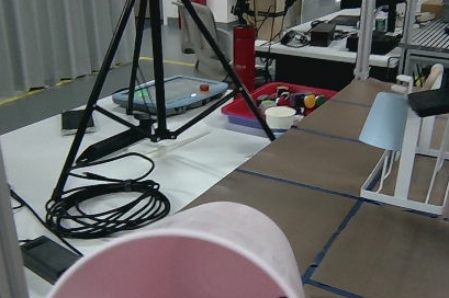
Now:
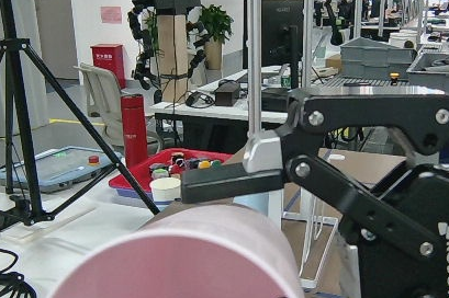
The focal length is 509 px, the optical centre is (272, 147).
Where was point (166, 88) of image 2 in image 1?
[262, 26]
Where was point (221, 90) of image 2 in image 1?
[317, 30]
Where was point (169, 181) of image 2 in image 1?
[283, 110]
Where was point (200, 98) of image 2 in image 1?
[294, 37]
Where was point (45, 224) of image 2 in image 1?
[168, 142]
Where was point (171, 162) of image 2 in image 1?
[277, 95]
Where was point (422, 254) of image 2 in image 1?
out of view
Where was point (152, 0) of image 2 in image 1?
out of view
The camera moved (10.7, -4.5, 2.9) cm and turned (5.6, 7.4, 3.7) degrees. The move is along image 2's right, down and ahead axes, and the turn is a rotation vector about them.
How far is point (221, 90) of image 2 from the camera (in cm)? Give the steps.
In image 1: (317, 30)
Lens distortion: small
Corrected for the turn = (317, 30) rotated by (-5.6, -7.4, -3.7) degrees = (245, 81)
Disparity in x = 245 − 221 = 24 px
Pixels from centre = 245 − 272 = -27 px
Depth = (focal length × move right − pixels from centre × move ahead) ÷ disparity = (509 × 10.7 − (-27) × 2.9) ÷ 24 = (5446.3 − (-78.3)) ÷ 24 = 5524.6 ÷ 24 = 230.2 cm
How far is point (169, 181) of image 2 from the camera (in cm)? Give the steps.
In image 1: (283, 110)
Lens distortion: small
Corrected for the turn = (283, 110) rotated by (-5.6, -7.4, -3.7) degrees = (216, 161)
Disparity in x = 216 − 169 = 47 px
Pixels from centre = 216 − 272 = -56 px
Depth = (focal length × move right − pixels from centre × move ahead) ÷ disparity = (509 × 10.7 − (-56) × 2.9) ÷ 47 = (5446.3 − (-162.4)) ÷ 47 = 5608.7 ÷ 47 = 119.3 cm
